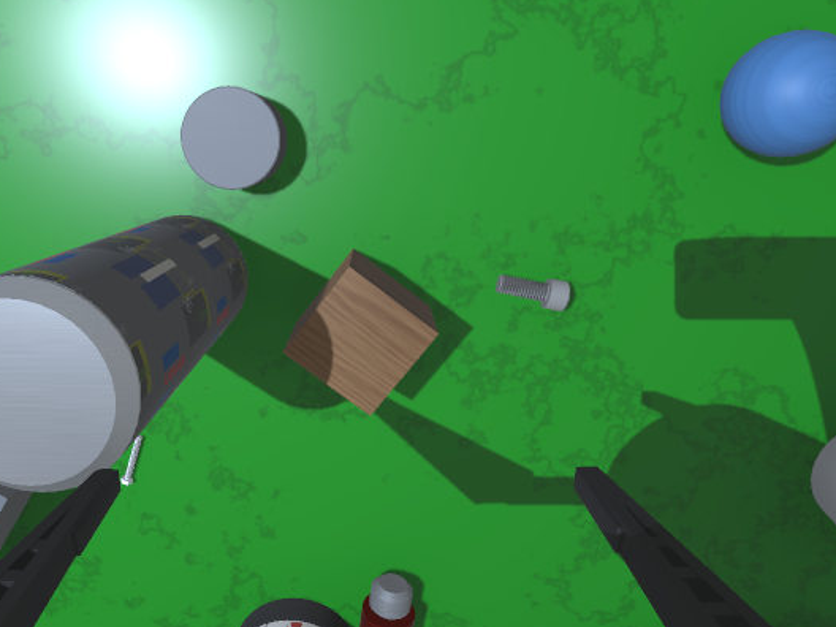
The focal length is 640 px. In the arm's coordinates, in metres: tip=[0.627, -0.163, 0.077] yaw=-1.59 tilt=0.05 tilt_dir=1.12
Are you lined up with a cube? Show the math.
Cube: at (361, 333)
Going straight down, the gripper lands at: (358, 350)
Offset right in the image ≈ 0.002 m
Offset up in the image ≈ 0.007 m
Image right, in the arm's axes = (cos(yaw), sin(yaw)) = (cos(-1.59), sin(-1.59)) = (-0.019, -1.000)
Image up, in the arm's axes = (-sin(yaw), cos(yaw)) = (1.000, -0.019)
Move = offset right × image right + offset up × image up = 0.002 × (-0.019, -1.000) + 0.007 × (1.000, -0.019) = (0.007, -0.002) m
Goal = tip + move = (0.627, -0.163) + (0.007, -0.002) = (0.634, -0.165) m
Distance to move = √(0.007² + (-0.002)²) = 0.007 m
Lined up (within 0.02 m)? 0.007 < 0.02, so yes
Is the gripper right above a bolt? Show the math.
Bolt: at (534, 290)
Going straight down, the gripper lands at: (358, 350)
Offset right in the image ≈ 0.071 m
Offset up in the image ≈ 0.015 m
Image right, in the arm's axes = (cos(yaw), sin(yaw)) = (cos(-1.59), sin(-1.59)) = (-0.019, -1.000)
Image up, in the arm's axes = (-sin(yaw), cos(yaw)) = (1.000, -0.019)
Move = offset right × image right + offset up × image up = 0.071 × (-0.019, -1.000) + 0.015 × (1.000, -0.019) = (0.014, -0.071) m
Goal = tip + move = (0.627, -0.163) + (0.014, -0.071) = (0.641, -0.234) m
Distance to move = √(0.014² + (-0.071)²) = 0.072 m
Lined up (within 0.02 m)? 0.072 ≥ 0.02, so no
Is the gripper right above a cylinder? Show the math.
Cylinder: at (233, 138)
Going straight down, the gripper lands at: (358, 350)
Offset right in the image ≈ -0.046 m
Offset up in the image ≈ 0.076 m
Image right, in the arm's axes = (cos(yaw), sin(yaw)) = (cos(-1.59), sin(-1.59)) = (-0.019, -1.000)
Image up, in the arm's axes = (-sin(yaw), cos(yaw)) = (1.000, -0.019)
Move = offset right × image right + offset up × image up = -0.046 × (-0.019, -1.000) + 0.076 × (1.000, -0.019) = (0.077, 0.045) m
Goal = tip + move = (0.627, -0.163) + (0.077, 0.045) = (0.704, -0.118) m
Distance to move = √(0.077² + 0.045²) = 0.089 m
Lined up (within 0.02 m)? 0.089 ≥ 0.02, so no
